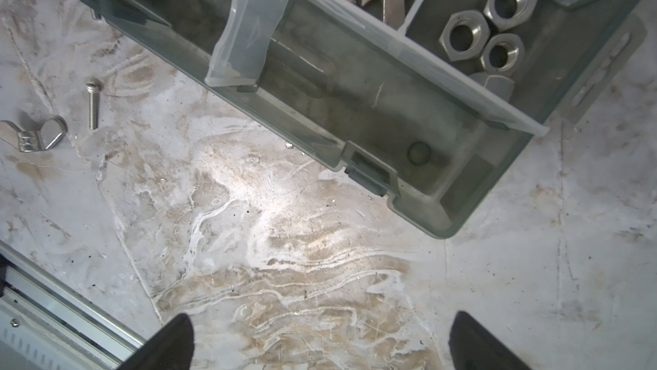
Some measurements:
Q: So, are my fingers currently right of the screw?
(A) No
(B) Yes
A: (B)
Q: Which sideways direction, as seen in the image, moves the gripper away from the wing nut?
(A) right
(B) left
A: (A)
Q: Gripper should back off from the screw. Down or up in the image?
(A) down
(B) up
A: (A)
